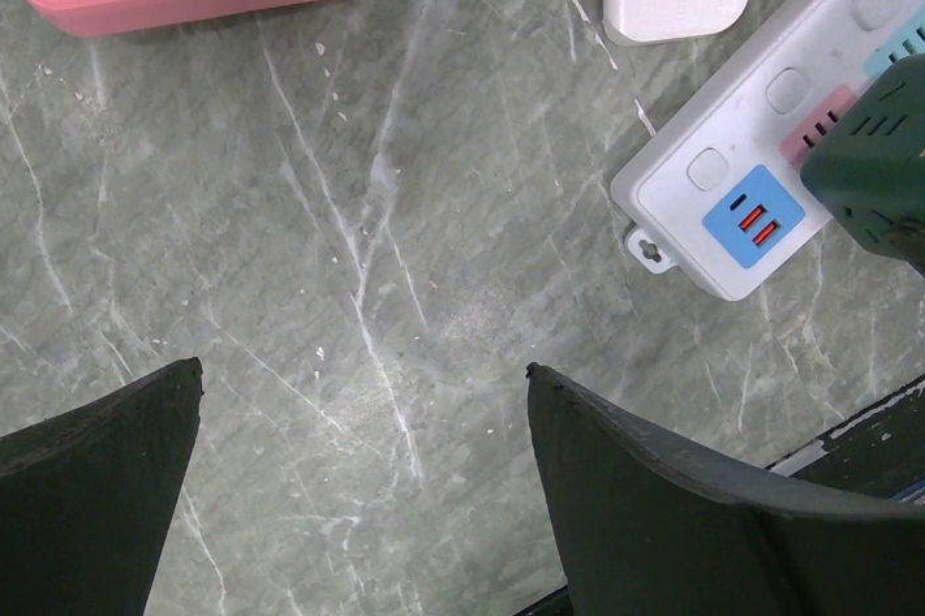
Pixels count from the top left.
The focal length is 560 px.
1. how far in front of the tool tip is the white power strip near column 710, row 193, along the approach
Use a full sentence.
Measured along the approach axis, the fingertips are short of the white power strip near column 710, row 193 by 0.110 m.
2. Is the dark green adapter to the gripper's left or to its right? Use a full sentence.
With the gripper as reference, the dark green adapter sits to the right.
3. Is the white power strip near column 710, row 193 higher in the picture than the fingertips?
Yes.
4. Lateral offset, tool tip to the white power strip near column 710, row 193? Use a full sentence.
The side-to-side move that centers the gripper on the white power strip near column 710, row 193 is 0.145 m to the right.
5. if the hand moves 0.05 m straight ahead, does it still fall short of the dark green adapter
Yes.
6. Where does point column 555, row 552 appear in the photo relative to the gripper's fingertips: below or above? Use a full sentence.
Point column 555, row 552 appears below the gripper's fingertips in the photo.
